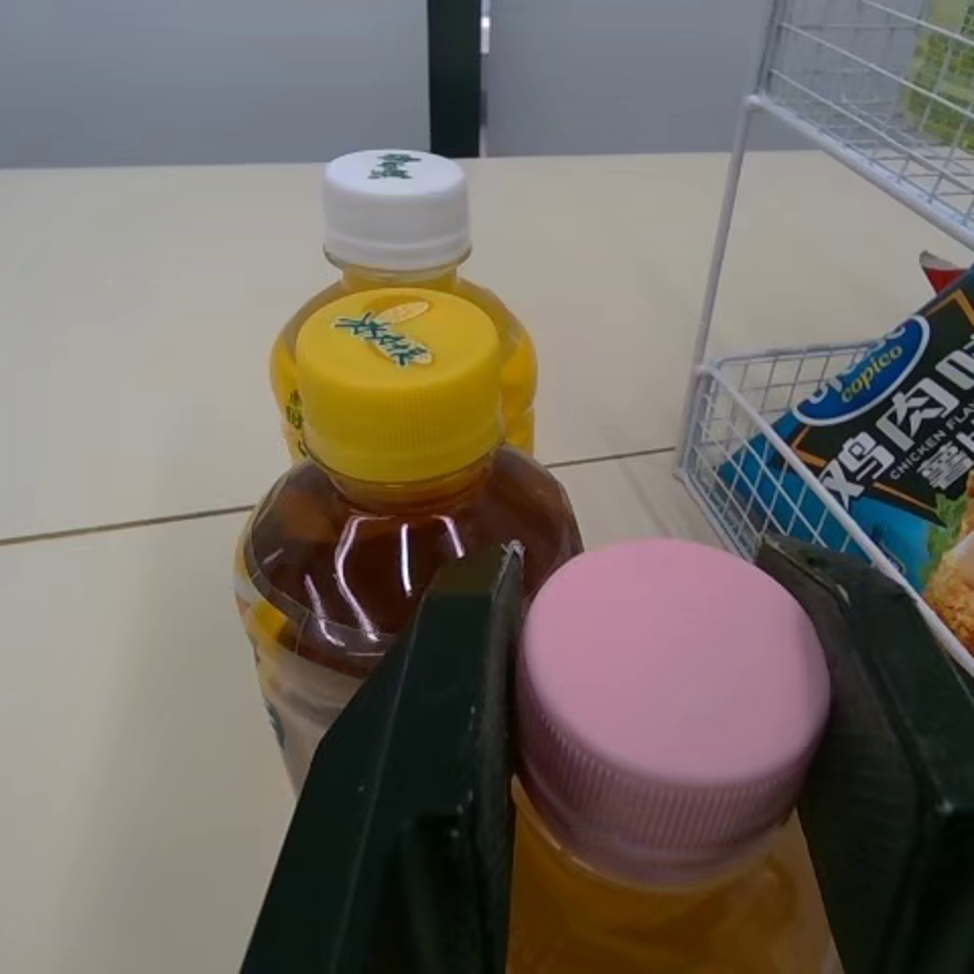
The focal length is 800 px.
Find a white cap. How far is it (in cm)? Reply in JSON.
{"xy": [392, 201], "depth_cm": 15.5}
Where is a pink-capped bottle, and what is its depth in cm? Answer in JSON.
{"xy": [672, 684], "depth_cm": 7.4}
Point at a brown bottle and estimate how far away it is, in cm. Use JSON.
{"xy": [410, 481], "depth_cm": 11.0}
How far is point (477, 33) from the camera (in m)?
0.682
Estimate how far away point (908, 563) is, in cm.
22.8
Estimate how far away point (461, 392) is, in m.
0.105
